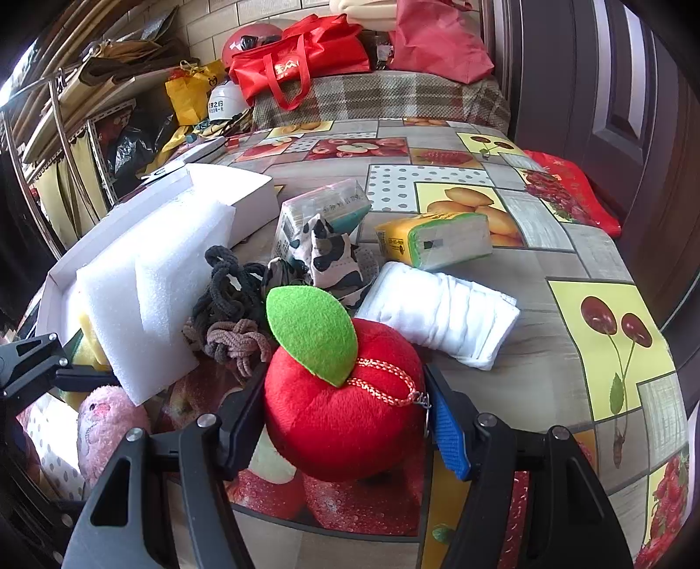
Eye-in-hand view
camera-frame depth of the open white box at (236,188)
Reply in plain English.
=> Its depth is about 11.6 in.
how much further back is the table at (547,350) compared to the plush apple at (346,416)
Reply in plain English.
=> Estimated 2.1 in.
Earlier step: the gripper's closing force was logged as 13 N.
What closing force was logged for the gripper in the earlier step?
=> The logged closing force was 13 N.
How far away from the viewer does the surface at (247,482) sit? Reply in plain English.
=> Looks like 4.1 in.
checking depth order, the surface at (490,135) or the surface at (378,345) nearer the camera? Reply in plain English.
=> It's the surface at (378,345).
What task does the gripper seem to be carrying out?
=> The gripper seems to be grasping a soft red toy to pick it up or move it on the table.
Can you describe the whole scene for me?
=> A black gripper holds a red plush apple with a green leaf over a table covered in a fruit-patterned print. Around it lie a folded white cloth, packs of tissues, dark cords and a white box with foam pieces. Red bags rest on a plaid-covered surface at the back, with a dark panelled door on the right.
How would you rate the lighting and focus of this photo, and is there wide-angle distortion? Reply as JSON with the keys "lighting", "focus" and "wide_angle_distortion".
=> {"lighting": "bright", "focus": "mostly sharp", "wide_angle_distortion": true}
